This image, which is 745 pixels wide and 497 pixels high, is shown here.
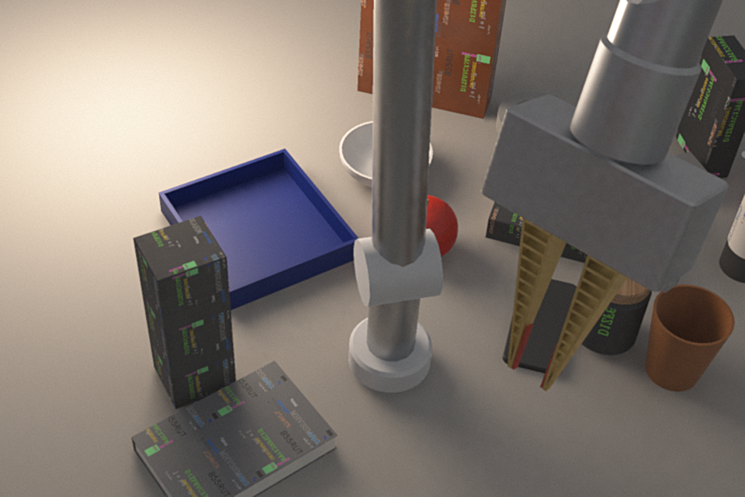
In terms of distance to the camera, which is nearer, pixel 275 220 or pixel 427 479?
pixel 427 479

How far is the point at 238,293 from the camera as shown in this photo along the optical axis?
1274mm

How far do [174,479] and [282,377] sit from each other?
0.553 ft

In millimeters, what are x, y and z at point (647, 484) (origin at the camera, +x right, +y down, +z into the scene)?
(292, 251, 1143)

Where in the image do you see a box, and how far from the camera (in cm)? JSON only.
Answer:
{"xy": [187, 309], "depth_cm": 108.3}

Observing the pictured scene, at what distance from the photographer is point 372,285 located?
1.091 meters

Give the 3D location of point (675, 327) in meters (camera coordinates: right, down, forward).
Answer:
(0.352, 0.091, 1.249)

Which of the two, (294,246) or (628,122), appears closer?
(628,122)

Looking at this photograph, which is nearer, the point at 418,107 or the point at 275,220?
the point at 418,107

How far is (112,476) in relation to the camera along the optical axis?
112.1cm

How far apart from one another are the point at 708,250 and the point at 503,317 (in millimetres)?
304

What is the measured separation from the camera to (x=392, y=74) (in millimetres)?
965

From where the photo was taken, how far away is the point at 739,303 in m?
1.332

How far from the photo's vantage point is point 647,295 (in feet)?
3.965

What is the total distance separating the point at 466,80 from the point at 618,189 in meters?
0.902

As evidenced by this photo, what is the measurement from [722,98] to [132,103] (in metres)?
0.818

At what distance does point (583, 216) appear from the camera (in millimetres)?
665

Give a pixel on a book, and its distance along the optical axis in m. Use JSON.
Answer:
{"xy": [236, 439], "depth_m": 1.131}

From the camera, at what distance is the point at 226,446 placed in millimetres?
1123
